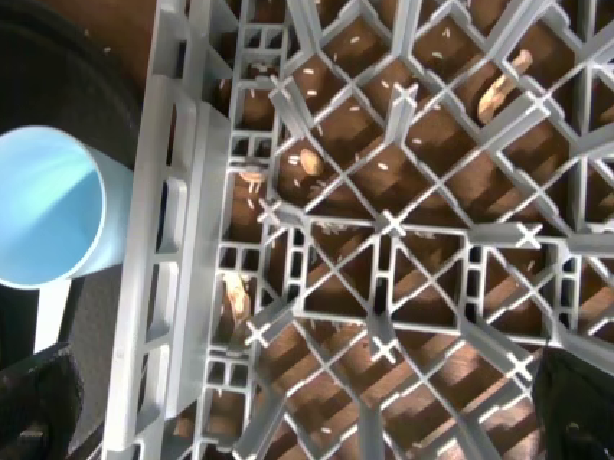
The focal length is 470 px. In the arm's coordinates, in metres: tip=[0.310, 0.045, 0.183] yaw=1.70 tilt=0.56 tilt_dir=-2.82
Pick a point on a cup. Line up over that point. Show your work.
Cup: at (48, 191)
Going straight down, the gripper lands at: (339, 295)
Gap right in the picture ≈ -0.165 m
Gap up in the picture ≈ 0.058 m
Picture right, in the arm's axes = (cos(yaw), sin(yaw)) = (cos(1.70), sin(1.70)) = (-0.129, 0.992)
Picture up, in the arm's axes = (-sin(yaw), cos(yaw)) = (-0.992, -0.129)
Move = gap right * picture right + gap up * picture up = -0.165 * (-0.129, 0.992) + 0.058 * (-0.992, -0.129) = (-0.036, -0.171) m
Goal = tip + move = (0.310, 0.045) + (-0.036, -0.171) = (0.274, -0.126) m
Length of the move = sqrt((-0.036)^2 + (-0.171)^2) = 0.175 m
Already lined up (within 0.02 m)? 0.175 >= 0.02, so no
